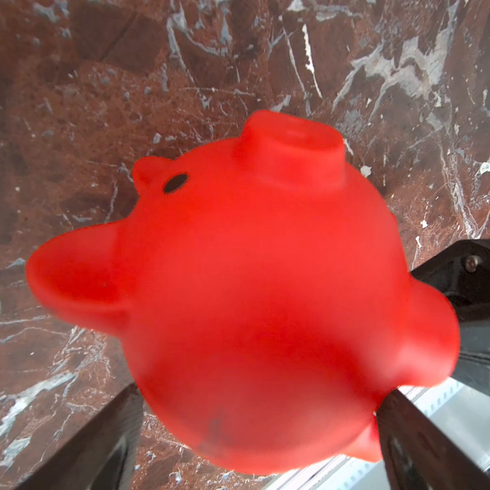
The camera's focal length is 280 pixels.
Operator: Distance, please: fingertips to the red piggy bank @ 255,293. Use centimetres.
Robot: 5.0 cm
